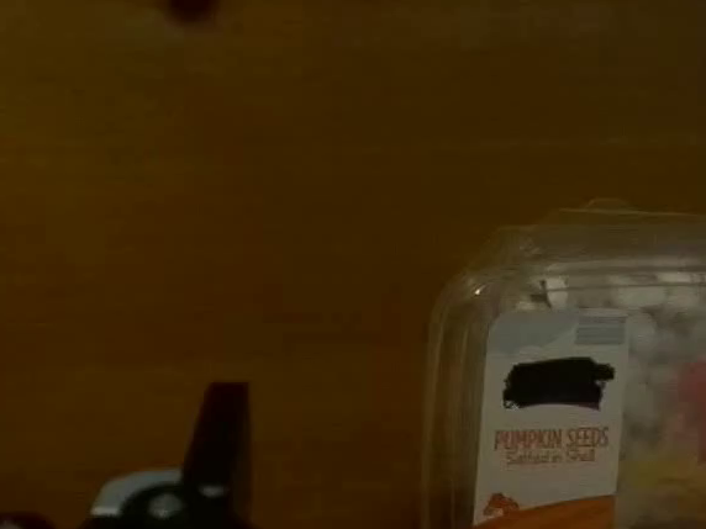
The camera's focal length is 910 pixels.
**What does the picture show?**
A dim view of a brown wooden surface with a clear plastic container labelled pumpkin seeds at the lower right and part of a dark gripper at the lower left.

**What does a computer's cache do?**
It keeps frequently used data close at hand so it can be accessed faster.

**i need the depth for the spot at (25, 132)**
32.3cm

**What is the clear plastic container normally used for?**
It is normally used to store and display food such as snacks.

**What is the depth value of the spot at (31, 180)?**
32.5cm

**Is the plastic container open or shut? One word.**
Shut

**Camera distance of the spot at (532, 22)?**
35.3cm

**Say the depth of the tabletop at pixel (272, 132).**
33.9cm

